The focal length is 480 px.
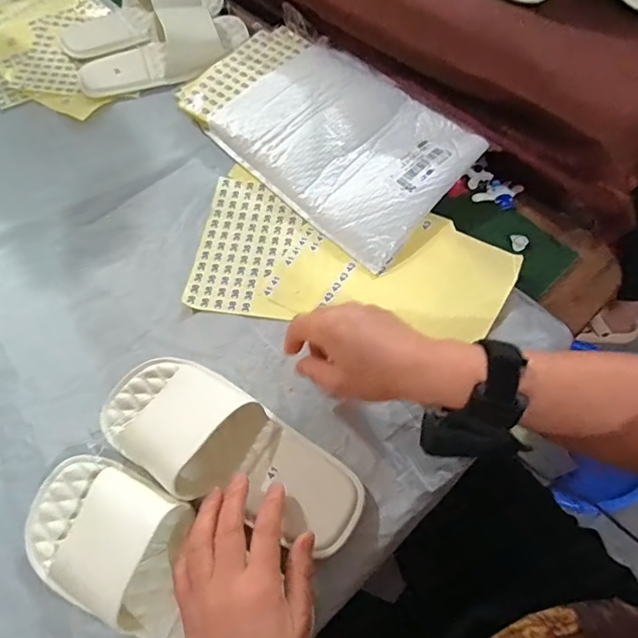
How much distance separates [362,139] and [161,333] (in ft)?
1.00

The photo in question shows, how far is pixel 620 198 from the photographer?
44.0cm

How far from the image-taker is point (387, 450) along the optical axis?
42.0 centimetres

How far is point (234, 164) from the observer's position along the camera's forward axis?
564mm

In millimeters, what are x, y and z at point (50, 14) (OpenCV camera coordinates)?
(-386, -437, 698)

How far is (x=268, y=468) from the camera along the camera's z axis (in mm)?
400

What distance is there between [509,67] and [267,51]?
0.29 m

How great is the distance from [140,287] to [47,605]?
11.30 inches

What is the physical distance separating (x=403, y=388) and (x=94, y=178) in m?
0.44

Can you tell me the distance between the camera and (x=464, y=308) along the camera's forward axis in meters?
0.48

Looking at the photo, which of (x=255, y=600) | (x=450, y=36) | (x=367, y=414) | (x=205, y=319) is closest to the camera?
(x=255, y=600)

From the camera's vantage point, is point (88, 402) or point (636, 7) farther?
point (636, 7)

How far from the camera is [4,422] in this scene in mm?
439

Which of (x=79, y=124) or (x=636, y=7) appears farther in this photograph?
(x=79, y=124)

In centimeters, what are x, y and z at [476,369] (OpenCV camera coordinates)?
(10.9, 3.5, 33.3)

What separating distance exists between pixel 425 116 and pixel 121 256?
371 mm

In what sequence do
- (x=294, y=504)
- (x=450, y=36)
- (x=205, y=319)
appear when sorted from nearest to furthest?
(x=294, y=504) < (x=205, y=319) < (x=450, y=36)

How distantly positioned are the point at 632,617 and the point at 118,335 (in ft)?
1.68

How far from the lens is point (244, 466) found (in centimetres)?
40.0

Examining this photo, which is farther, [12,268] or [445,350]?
[12,268]

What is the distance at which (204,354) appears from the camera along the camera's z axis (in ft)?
1.52

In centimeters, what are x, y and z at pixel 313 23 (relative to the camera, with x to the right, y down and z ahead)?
(-0.7, -37.5, 61.9)

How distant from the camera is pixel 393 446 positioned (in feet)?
1.38
